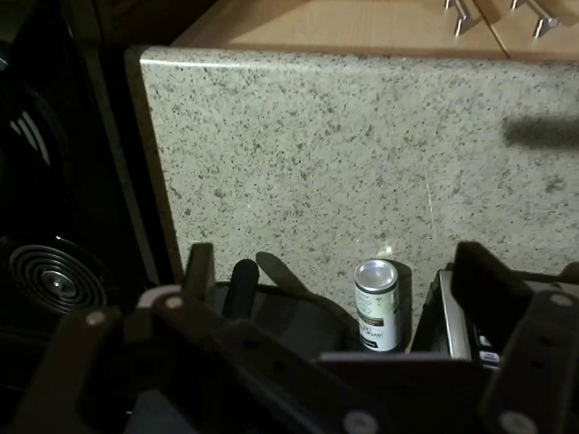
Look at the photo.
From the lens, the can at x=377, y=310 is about 0.551 m away.
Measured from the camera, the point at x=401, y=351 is 0.630 m away.
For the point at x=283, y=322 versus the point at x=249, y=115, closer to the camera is the point at x=249, y=115.
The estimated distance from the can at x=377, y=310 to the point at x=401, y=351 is 0.118 m.
